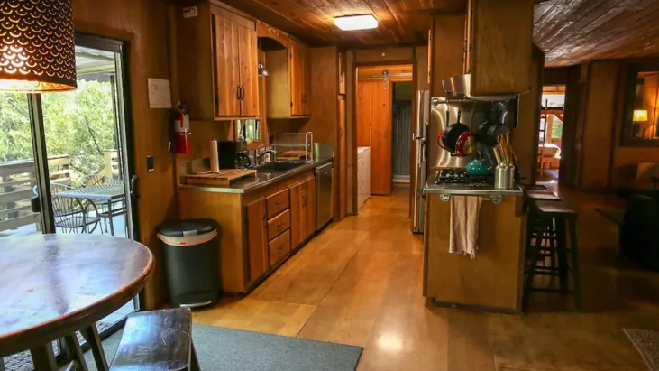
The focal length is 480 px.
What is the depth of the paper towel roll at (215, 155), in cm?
409.8
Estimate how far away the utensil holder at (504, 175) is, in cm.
323.8
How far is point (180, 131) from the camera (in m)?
3.69
